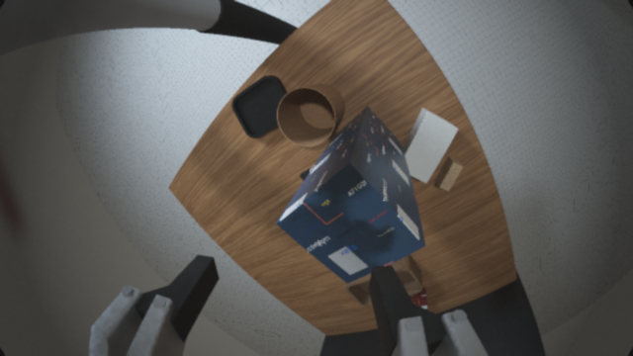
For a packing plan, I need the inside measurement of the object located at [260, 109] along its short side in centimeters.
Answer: ~8.3 cm.
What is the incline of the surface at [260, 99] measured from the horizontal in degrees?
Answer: ~0 deg.
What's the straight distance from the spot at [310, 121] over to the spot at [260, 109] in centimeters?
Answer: ~10.1 cm.
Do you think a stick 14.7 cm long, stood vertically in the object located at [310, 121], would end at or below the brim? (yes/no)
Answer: No.
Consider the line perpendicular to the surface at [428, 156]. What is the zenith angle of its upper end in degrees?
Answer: ~0 deg.
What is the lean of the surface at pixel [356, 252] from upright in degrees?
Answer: ~90 deg.
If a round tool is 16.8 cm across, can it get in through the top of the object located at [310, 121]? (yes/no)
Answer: No.
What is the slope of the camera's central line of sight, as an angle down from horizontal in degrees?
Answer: ~59 deg.
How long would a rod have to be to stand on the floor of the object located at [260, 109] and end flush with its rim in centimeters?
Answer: ~0.9 cm.
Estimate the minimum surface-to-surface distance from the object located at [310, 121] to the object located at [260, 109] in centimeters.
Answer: ~1.0 cm.
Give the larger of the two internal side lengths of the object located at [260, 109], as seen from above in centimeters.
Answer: ~10.2 cm.
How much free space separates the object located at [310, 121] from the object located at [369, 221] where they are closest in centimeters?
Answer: ~1.1 cm.
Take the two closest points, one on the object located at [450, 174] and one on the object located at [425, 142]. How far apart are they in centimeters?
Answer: ~2.6 cm.
